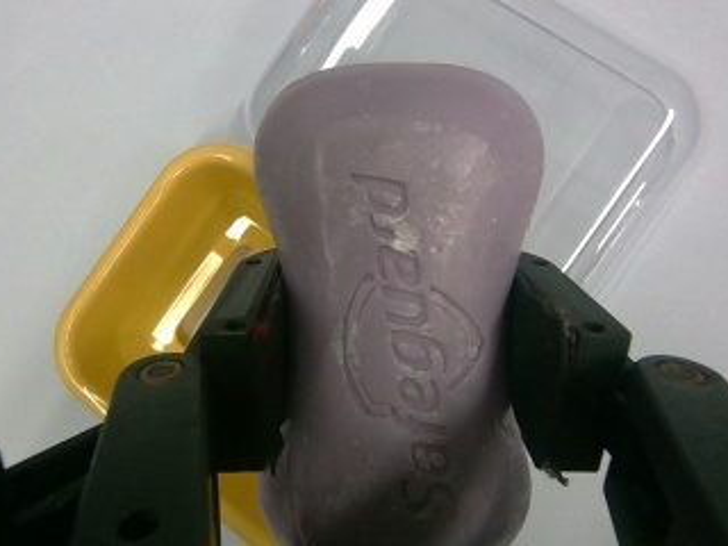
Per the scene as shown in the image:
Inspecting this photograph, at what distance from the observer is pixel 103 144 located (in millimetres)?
189

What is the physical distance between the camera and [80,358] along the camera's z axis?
151mm

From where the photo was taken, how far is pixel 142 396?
65 millimetres

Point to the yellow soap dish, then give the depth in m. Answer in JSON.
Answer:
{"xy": [142, 283], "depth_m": 0.161}

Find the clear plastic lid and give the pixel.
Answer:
(615, 126)

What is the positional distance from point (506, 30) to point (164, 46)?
0.13 metres

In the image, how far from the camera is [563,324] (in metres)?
0.08

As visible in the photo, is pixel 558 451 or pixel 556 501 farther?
pixel 556 501

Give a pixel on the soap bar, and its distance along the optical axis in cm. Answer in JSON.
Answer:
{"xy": [399, 249], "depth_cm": 8.0}

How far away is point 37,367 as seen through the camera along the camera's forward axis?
188mm

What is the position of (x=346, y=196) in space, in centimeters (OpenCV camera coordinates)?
(-0.3, -1.2, 8.0)

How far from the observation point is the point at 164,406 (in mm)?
64

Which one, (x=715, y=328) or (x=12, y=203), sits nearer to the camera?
(x=715, y=328)

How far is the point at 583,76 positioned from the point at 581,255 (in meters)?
0.06

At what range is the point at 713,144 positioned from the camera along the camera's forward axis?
17.0 cm

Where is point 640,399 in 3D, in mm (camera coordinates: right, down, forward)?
(37, 17, 68)

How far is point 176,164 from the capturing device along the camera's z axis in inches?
5.79

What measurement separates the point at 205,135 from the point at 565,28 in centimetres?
13.5

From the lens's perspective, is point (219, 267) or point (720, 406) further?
point (219, 267)
